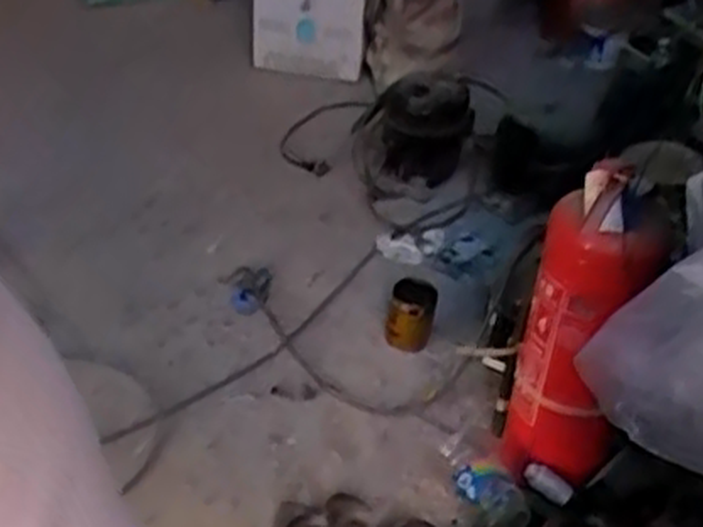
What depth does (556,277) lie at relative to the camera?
1.028 meters

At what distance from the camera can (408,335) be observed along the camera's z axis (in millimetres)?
1318

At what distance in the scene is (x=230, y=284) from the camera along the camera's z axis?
1.384 m

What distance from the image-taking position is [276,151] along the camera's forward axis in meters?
1.768

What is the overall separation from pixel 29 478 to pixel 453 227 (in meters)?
1.417

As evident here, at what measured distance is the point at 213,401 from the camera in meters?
1.236

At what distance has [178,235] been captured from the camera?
1.442 metres

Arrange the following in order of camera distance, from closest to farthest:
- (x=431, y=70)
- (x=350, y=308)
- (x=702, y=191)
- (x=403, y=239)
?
(x=702, y=191) < (x=350, y=308) < (x=403, y=239) < (x=431, y=70)

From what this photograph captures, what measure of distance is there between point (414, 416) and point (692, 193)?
534 millimetres

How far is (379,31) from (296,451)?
3.184 ft

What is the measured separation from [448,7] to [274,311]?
0.762 meters

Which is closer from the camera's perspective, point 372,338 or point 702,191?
point 702,191

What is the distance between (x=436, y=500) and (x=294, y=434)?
0.203 meters

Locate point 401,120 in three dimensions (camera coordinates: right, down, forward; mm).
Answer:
(83, -238, 1584)

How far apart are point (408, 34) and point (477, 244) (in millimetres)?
522

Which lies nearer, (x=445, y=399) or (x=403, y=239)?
(x=445, y=399)

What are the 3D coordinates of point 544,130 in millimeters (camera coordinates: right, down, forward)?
(299, -205, 1475)

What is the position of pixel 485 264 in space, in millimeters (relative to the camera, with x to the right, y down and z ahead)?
(212, 1, 1502)

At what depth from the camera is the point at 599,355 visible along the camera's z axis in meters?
0.647

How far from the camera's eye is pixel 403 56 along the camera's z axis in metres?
1.847

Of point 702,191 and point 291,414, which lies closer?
point 702,191

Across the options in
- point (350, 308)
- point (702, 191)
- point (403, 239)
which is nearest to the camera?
point (702, 191)

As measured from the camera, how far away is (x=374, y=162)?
1.613 meters
